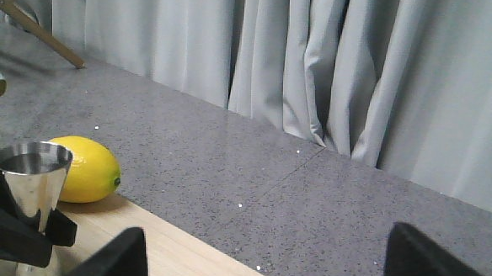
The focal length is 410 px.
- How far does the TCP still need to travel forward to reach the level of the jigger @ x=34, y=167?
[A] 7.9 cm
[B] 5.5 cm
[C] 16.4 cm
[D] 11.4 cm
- C
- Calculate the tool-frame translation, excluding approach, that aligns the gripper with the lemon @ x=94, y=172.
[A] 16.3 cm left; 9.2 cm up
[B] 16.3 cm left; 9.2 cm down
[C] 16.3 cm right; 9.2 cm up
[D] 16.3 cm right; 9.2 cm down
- B
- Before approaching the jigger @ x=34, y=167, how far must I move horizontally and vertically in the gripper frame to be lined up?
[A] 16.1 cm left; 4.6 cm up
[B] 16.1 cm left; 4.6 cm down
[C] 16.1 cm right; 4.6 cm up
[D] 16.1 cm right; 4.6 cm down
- B
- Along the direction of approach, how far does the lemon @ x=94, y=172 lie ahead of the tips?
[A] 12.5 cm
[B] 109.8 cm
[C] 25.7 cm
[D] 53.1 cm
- C
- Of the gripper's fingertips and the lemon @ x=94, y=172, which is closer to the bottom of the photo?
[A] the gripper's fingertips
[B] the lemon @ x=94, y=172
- A
